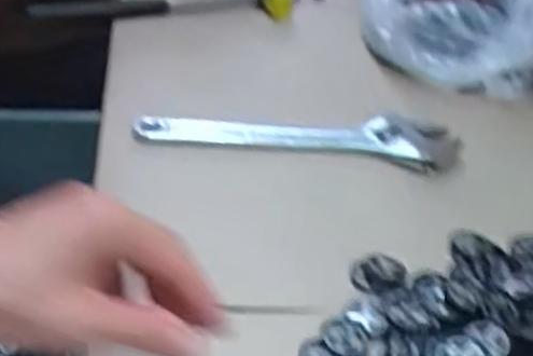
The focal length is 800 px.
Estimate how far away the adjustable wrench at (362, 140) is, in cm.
61.0
